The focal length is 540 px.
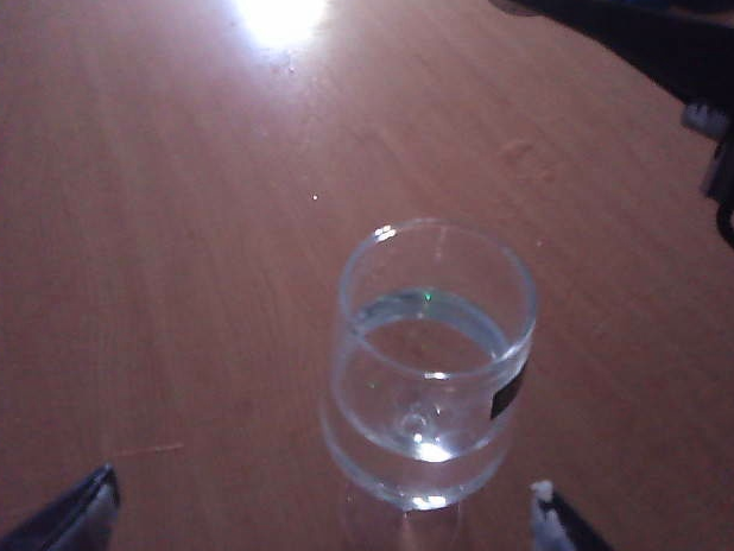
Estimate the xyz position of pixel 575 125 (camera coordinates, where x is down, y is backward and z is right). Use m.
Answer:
(-0.155, -0.557, 0.215)

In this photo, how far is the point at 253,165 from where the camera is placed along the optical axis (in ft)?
1.741

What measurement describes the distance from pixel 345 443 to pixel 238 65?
0.556 meters

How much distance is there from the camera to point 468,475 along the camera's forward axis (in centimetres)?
19.0

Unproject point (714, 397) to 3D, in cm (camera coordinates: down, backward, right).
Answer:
(8.4, -37.1, 24.0)

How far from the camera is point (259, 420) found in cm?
36.8

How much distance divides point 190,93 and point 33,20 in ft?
0.988

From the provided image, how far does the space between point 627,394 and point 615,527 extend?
0.092 m

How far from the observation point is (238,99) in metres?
0.598

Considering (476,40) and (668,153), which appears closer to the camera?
(668,153)

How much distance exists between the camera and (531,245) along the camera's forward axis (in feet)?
1.506

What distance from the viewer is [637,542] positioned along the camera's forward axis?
31.6cm

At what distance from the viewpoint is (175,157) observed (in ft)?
1.770

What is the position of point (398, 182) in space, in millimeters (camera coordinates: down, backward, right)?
(-89, -511, 30)

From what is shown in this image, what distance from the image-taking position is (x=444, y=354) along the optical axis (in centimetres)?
39.6

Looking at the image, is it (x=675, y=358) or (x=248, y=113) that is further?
(x=248, y=113)

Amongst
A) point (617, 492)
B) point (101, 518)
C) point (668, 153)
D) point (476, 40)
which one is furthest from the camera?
point (476, 40)

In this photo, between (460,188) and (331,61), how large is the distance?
256 millimetres

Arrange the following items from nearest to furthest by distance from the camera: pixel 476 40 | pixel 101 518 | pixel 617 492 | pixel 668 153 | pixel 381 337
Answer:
pixel 101 518 → pixel 617 492 → pixel 381 337 → pixel 668 153 → pixel 476 40

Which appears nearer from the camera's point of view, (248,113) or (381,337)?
(381,337)

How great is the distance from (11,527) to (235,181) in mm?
321

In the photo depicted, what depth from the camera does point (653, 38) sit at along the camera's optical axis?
0.159 m

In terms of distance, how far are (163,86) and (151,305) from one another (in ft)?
1.012
